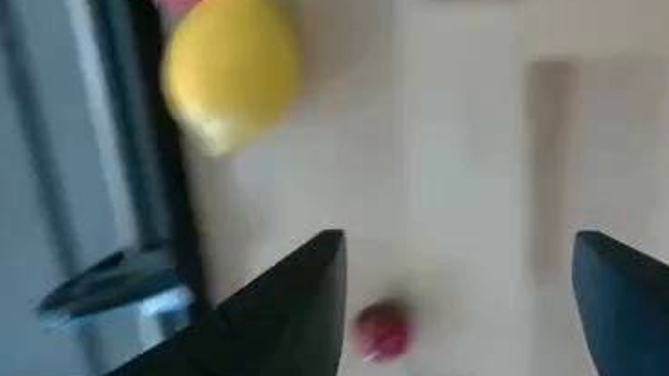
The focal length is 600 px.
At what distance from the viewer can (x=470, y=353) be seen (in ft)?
0.77

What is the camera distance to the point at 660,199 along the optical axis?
0.18 metres

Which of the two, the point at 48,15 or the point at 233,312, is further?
the point at 48,15

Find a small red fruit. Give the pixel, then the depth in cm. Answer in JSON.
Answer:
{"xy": [382, 331], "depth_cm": 23.5}

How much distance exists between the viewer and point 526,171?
0.20 m

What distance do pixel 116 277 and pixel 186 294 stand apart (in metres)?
0.04

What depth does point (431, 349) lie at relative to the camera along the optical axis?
243 mm

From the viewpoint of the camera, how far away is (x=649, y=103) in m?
0.17

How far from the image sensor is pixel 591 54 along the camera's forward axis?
0.18 metres

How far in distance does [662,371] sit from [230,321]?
5.5 cm

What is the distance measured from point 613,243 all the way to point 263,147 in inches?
6.63

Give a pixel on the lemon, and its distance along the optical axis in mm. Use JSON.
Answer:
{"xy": [231, 57], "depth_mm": 196}

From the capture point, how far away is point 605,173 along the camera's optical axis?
188 millimetres

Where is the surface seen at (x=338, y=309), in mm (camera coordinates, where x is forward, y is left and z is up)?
(95, -1, -19)

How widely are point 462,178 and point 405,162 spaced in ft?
0.07

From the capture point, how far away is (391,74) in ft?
0.69

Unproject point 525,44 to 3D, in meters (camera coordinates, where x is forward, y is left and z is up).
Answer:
(0.185, -0.062, 0.047)

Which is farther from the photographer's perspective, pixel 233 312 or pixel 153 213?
pixel 153 213

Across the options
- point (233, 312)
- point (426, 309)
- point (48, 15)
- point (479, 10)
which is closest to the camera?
point (233, 312)
